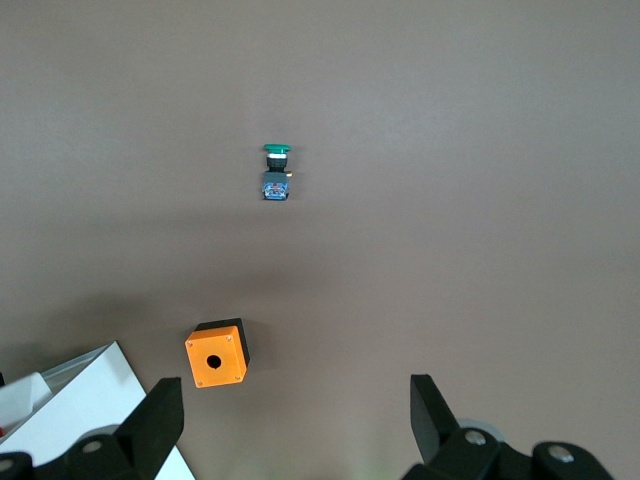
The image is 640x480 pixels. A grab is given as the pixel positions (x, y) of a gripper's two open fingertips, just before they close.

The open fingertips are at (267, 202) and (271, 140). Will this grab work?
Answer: Yes

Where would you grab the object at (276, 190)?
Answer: [[259, 171], [298, 173]]

